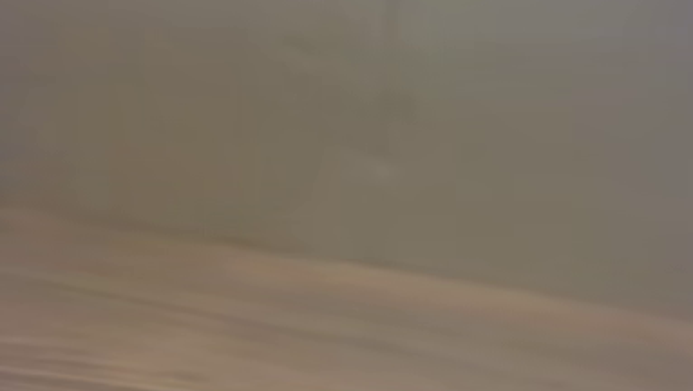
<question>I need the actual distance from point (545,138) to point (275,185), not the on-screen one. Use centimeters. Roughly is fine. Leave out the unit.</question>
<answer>28</answer>
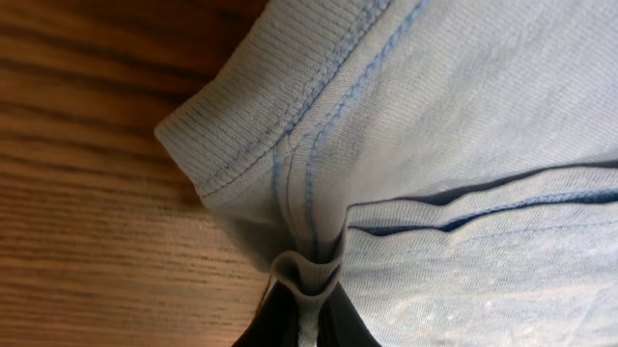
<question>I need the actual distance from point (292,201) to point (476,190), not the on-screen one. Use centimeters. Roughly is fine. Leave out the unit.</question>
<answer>5</answer>
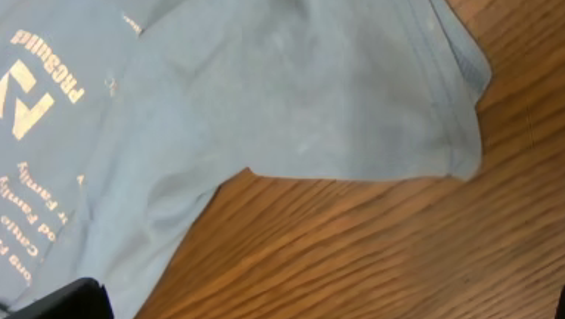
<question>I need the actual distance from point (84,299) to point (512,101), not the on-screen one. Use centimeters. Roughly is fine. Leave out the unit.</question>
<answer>20</answer>
